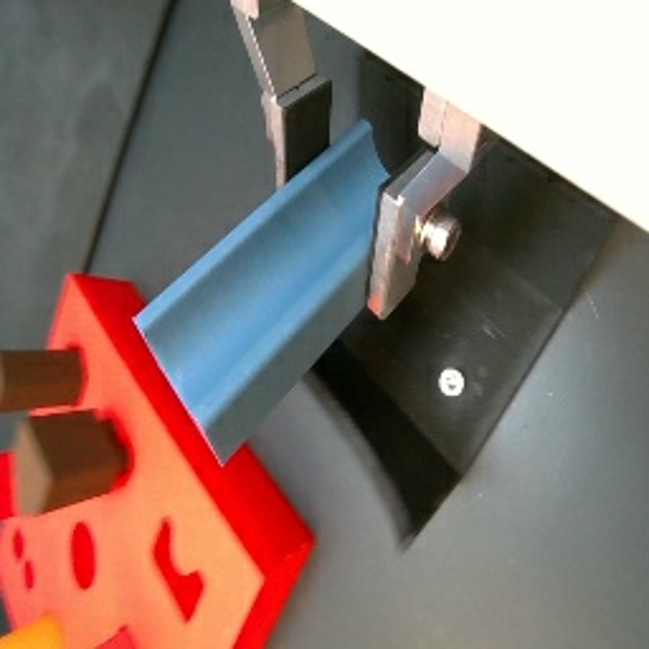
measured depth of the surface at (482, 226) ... 176 millimeters.
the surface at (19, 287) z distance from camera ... 362 millimeters.
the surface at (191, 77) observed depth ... 302 millimeters.
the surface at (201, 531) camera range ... 213 millimeters.
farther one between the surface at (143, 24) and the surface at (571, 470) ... The surface at (143, 24).
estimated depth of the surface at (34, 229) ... 348 millimeters.
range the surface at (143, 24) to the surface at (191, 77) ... 56 millimeters.
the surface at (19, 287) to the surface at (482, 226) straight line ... 395 millimeters.
